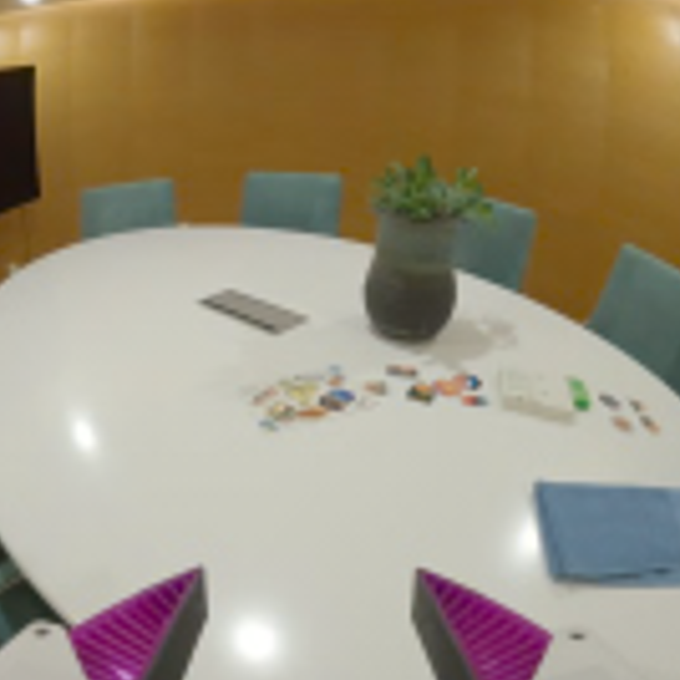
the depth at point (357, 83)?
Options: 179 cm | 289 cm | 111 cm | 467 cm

289 cm

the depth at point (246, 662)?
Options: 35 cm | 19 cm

35 cm

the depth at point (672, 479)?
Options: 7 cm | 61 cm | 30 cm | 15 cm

61 cm

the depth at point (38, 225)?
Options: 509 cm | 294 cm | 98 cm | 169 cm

294 cm

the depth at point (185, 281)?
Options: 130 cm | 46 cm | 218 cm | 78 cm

130 cm

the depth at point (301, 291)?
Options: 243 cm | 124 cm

124 cm

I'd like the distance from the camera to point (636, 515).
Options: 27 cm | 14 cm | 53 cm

53 cm

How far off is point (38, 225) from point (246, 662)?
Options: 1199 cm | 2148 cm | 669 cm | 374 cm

374 cm

